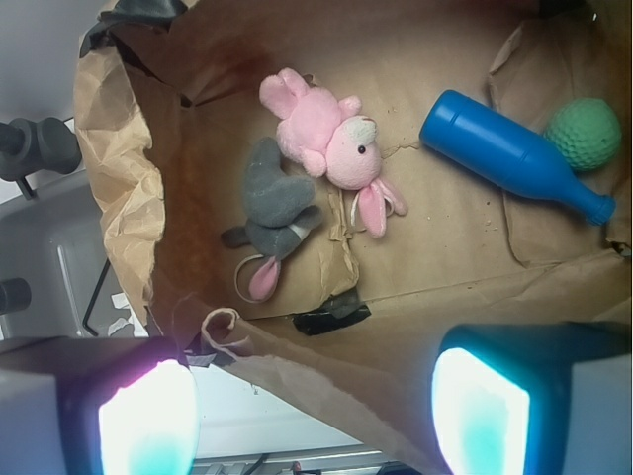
the surface at (224,394) camera distance: 0.261 meters
far object the surface at (109,134) vs the surface at (570,228): the surface at (570,228)
the surface at (588,211) range from camera: 0.168 meters
the surface at (240,117) camera depth: 0.230 meters
the surface at (402,69) depth: 0.212 meters
camera range to the surface at (532,251): 0.197 meters
direct distance the surface at (588,211)–the surface at (224,394): 0.279 meters
